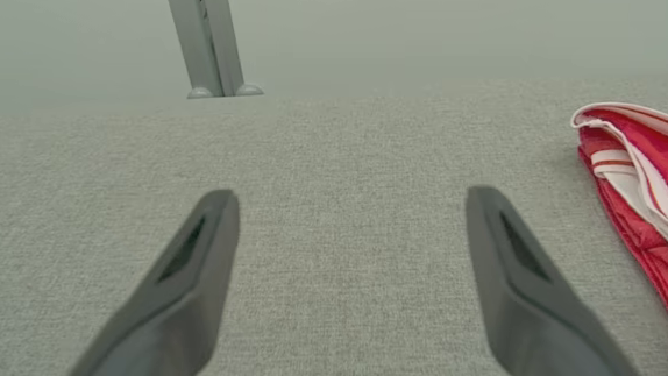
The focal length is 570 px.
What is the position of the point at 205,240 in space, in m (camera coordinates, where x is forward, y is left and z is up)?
(0.093, 0.021, -0.008)

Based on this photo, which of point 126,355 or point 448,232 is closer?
point 126,355

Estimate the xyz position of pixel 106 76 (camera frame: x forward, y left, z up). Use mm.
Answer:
(788, 317, 155)

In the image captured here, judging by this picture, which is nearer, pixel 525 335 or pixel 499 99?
pixel 525 335

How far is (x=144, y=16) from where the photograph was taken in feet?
2.422

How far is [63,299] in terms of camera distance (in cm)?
27.4

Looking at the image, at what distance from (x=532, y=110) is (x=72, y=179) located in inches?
12.22

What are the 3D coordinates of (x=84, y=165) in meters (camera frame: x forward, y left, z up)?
(0.377, 0.165, 0.015)

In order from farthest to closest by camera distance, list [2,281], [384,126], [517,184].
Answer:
[384,126] → [517,184] → [2,281]

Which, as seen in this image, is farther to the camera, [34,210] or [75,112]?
[75,112]

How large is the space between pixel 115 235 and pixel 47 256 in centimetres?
3.6

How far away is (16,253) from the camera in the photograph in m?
0.305

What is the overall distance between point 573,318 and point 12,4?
838 millimetres

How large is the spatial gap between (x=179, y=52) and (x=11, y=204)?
464 mm

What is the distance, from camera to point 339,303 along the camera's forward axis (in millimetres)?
260

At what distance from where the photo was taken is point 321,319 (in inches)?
9.94

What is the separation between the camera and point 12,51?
772 millimetres

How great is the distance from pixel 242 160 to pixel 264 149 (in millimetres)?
19

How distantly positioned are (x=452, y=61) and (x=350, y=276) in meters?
0.546

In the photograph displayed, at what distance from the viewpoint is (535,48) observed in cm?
74.2

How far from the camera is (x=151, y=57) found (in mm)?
771

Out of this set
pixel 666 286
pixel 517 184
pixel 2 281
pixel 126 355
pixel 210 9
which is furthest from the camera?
pixel 210 9

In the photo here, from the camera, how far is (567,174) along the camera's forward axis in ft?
1.074
